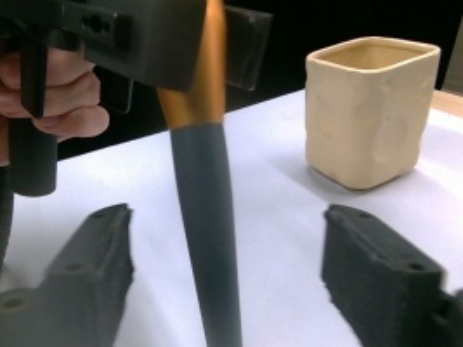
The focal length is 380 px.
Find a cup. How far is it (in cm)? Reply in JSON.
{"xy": [370, 73], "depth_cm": 26.9}
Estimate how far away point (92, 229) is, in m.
0.09
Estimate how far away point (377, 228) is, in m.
0.09
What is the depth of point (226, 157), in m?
0.12
